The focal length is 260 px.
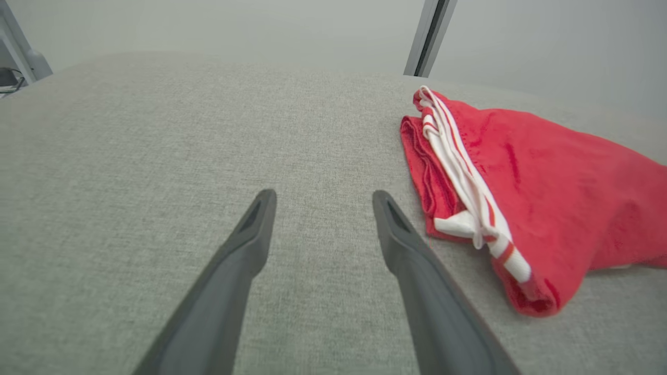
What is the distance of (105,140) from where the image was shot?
0.634 ft

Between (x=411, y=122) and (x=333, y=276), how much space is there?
146 mm

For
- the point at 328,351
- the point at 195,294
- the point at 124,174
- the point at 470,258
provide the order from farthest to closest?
1. the point at 124,174
2. the point at 470,258
3. the point at 328,351
4. the point at 195,294

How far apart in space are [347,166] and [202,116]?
139 mm

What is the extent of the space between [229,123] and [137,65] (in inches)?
8.06

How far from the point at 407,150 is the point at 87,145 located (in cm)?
24.9

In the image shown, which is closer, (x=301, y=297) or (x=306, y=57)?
(x=301, y=297)

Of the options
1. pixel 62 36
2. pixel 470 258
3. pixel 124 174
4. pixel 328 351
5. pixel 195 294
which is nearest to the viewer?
pixel 195 294

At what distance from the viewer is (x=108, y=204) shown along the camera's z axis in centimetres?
15.1

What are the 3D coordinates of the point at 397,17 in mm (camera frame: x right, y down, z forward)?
(149, -373, 587)

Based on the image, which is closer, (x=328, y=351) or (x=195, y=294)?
(x=195, y=294)

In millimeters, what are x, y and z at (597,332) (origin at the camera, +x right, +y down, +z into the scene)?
(139, 82, 126)

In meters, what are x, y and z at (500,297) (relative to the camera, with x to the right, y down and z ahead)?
(0.089, 0.064, 0.134)

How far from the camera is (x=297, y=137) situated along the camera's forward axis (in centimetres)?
21.5

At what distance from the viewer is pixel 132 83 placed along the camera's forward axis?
0.273m

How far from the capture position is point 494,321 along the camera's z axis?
125 mm

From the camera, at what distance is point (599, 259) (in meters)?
0.142

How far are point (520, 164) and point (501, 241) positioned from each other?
91mm

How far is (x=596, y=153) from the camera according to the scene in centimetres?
19.6

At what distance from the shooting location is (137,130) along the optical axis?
0.205 metres

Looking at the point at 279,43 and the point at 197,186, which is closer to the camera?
the point at 197,186

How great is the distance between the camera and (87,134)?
198 mm

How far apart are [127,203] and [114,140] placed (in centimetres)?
7.5
